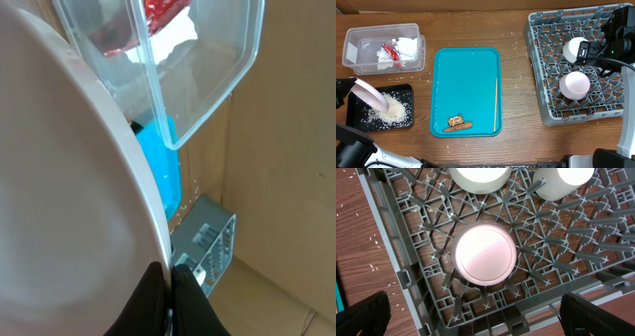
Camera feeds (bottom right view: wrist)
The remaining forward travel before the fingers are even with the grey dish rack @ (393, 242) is 19.7 cm.
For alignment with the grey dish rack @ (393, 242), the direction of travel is left.
